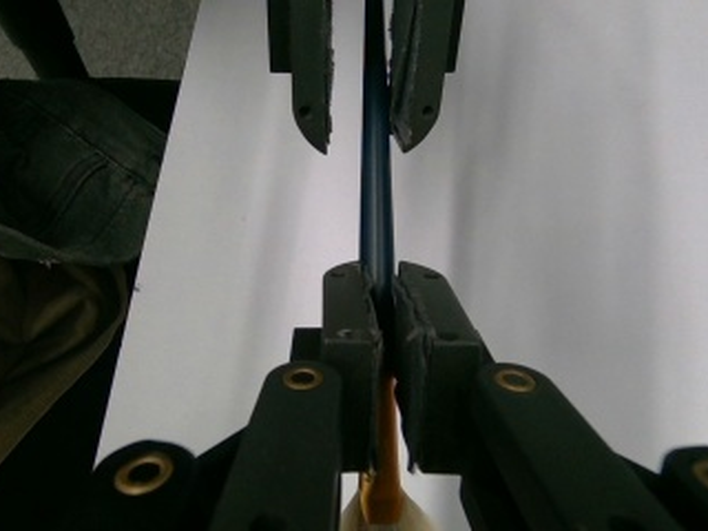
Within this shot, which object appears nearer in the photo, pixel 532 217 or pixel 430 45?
pixel 430 45

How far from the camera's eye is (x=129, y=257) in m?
0.306

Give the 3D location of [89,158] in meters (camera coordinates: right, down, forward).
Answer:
(-0.183, -0.074, 0.324)

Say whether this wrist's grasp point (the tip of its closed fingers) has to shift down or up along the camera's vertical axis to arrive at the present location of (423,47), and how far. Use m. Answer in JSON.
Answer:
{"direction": "up", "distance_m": 0.049}

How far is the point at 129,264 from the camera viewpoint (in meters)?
0.327

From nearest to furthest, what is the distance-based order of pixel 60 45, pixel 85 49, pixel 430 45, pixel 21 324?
1. pixel 430 45
2. pixel 21 324
3. pixel 60 45
4. pixel 85 49

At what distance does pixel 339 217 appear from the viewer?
0.741 ft

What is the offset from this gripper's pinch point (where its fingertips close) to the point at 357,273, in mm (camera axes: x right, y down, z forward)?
(-3, -5, -18)

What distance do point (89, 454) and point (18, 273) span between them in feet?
0.419

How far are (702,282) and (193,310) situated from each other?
22.6 centimetres

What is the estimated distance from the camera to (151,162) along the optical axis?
1.068 feet

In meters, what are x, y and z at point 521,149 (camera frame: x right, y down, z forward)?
(0.080, -0.056, 0.235)

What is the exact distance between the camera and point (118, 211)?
31.8 centimetres

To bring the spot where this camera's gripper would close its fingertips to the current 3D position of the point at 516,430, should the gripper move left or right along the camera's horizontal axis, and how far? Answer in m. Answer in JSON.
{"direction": "right", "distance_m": 0.016}

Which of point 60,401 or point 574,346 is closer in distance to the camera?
point 574,346

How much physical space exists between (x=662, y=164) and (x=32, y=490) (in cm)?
40.3

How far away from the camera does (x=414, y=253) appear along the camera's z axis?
221 mm

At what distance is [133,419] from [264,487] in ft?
0.583

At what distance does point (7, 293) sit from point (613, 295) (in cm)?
33.4

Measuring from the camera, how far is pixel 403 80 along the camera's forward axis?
0.337 feet

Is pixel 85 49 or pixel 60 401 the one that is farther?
pixel 85 49

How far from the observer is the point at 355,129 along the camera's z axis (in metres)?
0.238

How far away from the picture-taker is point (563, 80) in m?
0.246

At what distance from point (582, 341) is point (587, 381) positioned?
0.017 metres

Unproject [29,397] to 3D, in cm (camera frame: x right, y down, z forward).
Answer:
(-21.1, 8.6, 30.1)

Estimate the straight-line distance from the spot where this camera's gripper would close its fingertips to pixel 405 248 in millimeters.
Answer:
111

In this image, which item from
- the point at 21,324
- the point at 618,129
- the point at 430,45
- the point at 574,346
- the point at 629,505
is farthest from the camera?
the point at 21,324
